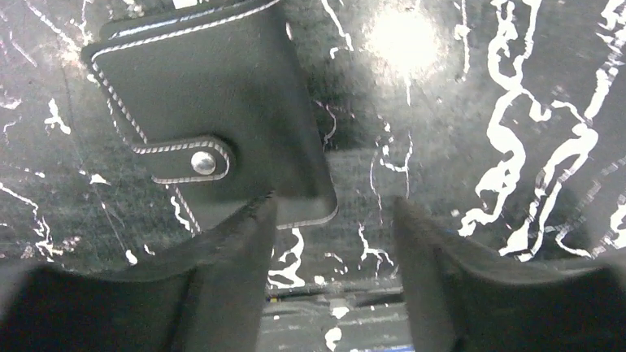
In the photo, the card holder at (194, 69) is found to the left of the gripper.
Ignoring sideways offset, the card holder at (194, 69) is ahead of the fingertips along the gripper's axis by 0.023m.
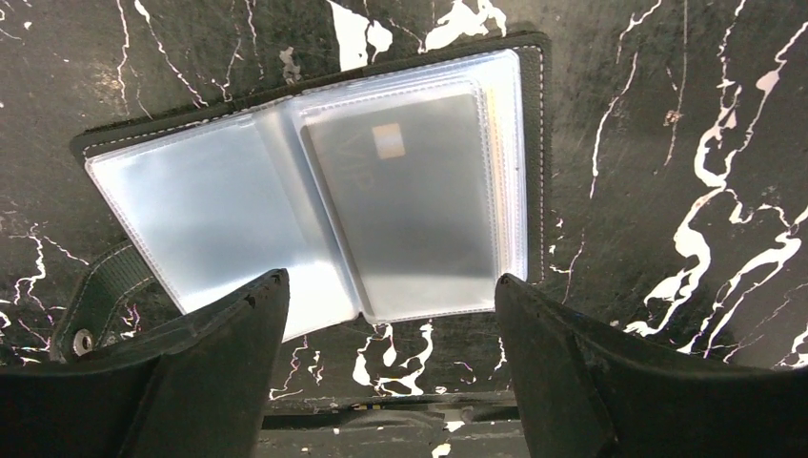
Ignoring sideways offset, the card holder at (393, 221) is ahead of the fingertips along the gripper's axis by 0.012m.
